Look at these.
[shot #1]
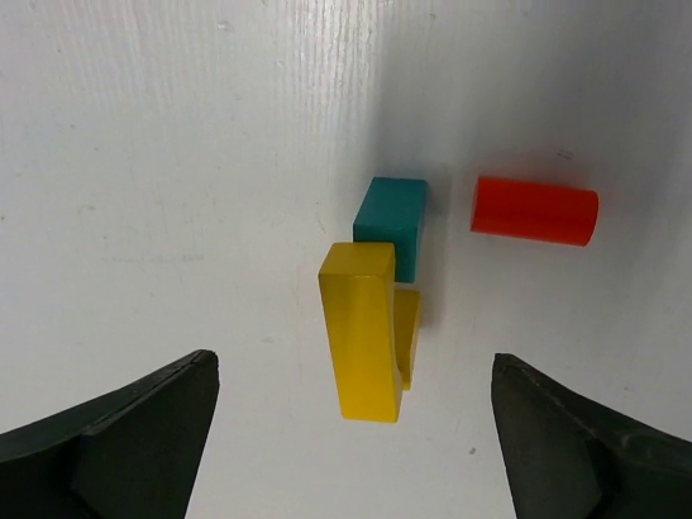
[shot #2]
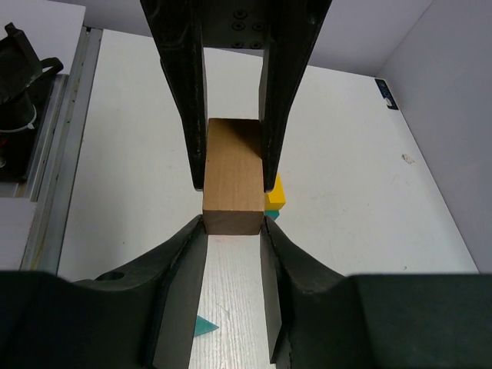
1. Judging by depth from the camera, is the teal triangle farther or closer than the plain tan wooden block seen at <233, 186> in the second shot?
Farther.
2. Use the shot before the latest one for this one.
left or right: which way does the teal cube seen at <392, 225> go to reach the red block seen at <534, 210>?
Right.
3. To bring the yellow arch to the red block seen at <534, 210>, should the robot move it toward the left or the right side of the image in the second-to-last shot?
Right.
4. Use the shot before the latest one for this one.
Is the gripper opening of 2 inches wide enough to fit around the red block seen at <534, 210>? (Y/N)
Y.
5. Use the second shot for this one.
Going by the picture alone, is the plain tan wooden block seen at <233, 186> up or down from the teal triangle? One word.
Up.
